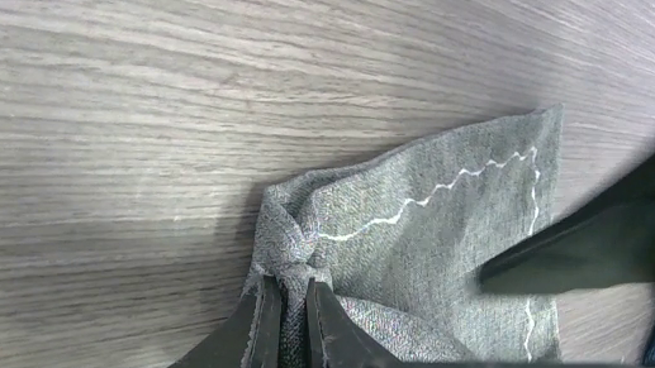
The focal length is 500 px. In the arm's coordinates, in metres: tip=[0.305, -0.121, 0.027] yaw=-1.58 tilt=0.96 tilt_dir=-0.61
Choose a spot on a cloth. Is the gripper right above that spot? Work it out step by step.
Cloth: pixel (398, 228)
Spot straight below the gripper: (260, 281)
Offset right in the picture ~ 0.068 m
Offset up in the picture ~ 0.012 m
Picture right, in the arm's axes = (cos(yaw), sin(yaw)) = (cos(-1.58), sin(-1.58)) = (-0.009, -1.000)
Picture up, in the arm's axes = (-sin(yaw), cos(yaw)) = (1.000, -0.009)
Move = offset right * picture right + offset up * picture up = 0.068 * (-0.009, -1.000) + 0.012 * (1.000, -0.009) = (0.011, -0.068) m
Target = tip + move = (0.305, -0.121) + (0.011, -0.068) = (0.316, -0.189) m
Length of the move = sqrt(0.011**2 + (-0.068)**2) = 0.069 m
Lined up (within 0.02 m)? 0.069 >= 0.02, so no
